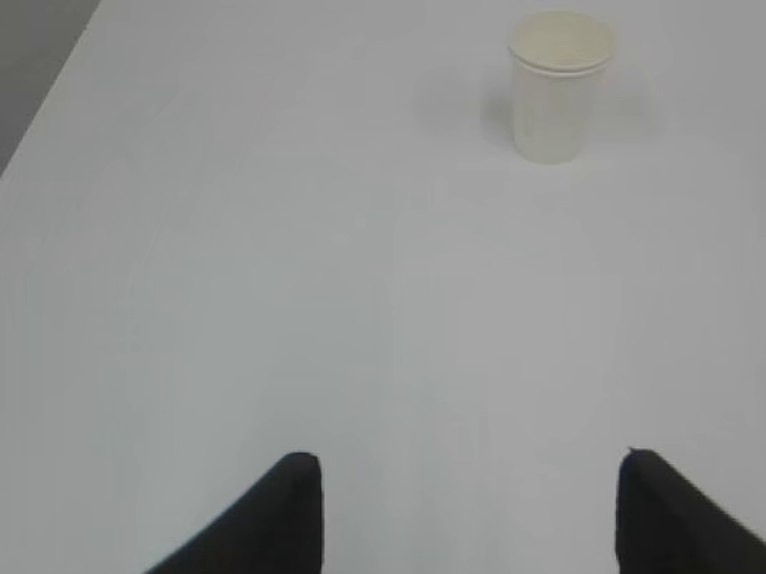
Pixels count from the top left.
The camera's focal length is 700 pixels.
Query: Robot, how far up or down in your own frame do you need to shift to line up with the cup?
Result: 72 mm up.
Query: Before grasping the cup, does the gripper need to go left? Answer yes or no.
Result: No.
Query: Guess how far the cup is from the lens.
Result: 503 mm.
